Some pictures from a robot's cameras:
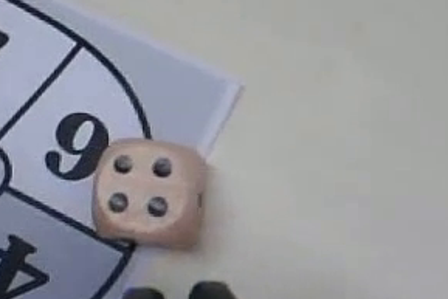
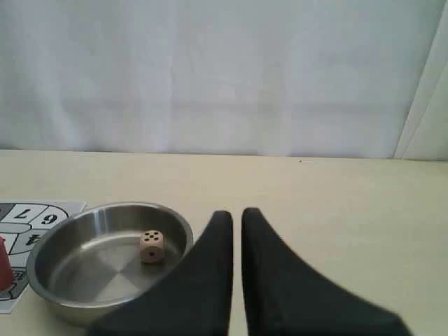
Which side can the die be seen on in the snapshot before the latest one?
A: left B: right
A: left
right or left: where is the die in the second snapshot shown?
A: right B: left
B: left
